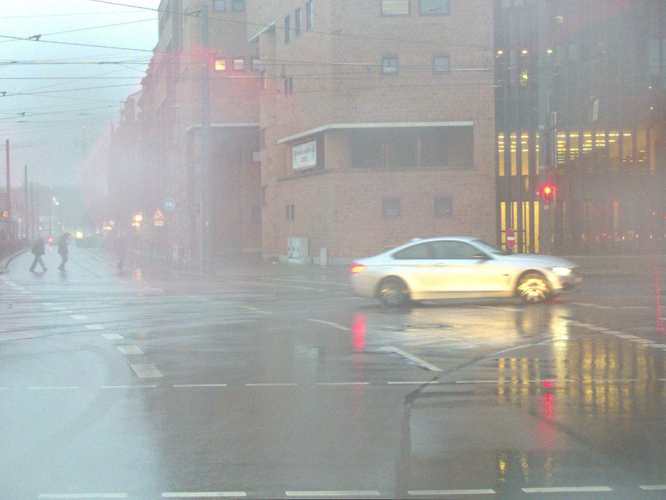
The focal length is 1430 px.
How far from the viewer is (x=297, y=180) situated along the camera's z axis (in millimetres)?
76534

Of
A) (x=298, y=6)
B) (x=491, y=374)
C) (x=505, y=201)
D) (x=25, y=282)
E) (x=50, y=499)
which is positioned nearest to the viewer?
(x=50, y=499)

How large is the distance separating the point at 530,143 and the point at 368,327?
129 feet

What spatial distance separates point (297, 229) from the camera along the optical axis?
251 feet

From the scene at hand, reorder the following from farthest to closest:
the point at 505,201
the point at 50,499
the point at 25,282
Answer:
the point at 505,201 > the point at 25,282 > the point at 50,499

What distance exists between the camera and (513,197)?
219ft

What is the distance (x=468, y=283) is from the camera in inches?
1101

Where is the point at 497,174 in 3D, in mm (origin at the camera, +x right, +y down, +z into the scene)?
(7662, -3484, 66370)

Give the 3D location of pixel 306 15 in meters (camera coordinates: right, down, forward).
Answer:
(-1.39, -12.12, 74.13)

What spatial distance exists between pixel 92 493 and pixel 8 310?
5059 centimetres

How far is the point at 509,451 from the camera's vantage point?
9.92 m

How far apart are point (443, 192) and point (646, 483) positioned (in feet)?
191

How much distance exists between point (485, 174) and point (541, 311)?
129 ft

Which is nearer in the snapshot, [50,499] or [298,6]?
[50,499]

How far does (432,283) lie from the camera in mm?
28223

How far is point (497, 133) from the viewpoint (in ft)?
218

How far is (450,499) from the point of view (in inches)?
318

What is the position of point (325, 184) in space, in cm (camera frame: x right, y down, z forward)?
(-38, -321, 7037)

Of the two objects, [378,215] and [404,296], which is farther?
[378,215]

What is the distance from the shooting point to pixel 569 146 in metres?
57.9

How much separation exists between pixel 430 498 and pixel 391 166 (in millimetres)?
70327

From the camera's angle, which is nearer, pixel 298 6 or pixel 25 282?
pixel 25 282

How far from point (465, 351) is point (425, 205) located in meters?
38.8
